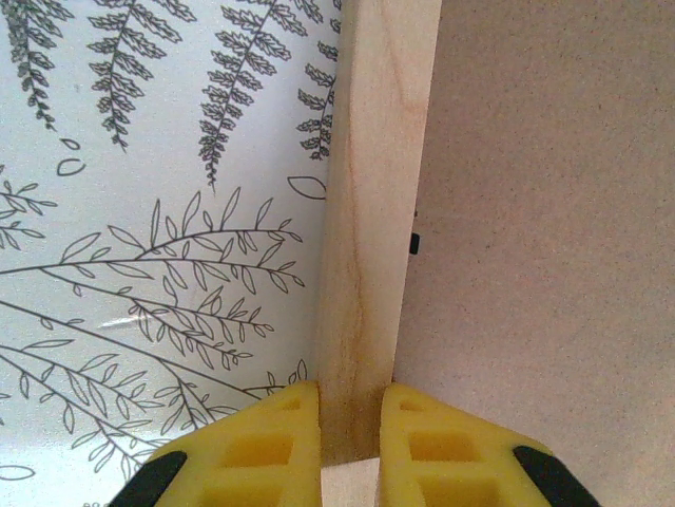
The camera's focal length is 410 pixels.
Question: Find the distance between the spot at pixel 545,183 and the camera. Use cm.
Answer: 9.5 centimetres

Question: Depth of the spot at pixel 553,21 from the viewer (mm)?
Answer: 87 millimetres

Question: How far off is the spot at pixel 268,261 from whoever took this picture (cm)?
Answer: 9.1 centimetres

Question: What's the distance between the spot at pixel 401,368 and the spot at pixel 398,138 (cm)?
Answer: 5.4 centimetres

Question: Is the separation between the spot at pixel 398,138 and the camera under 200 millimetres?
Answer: yes

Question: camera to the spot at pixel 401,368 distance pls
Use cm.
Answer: 10.0 centimetres

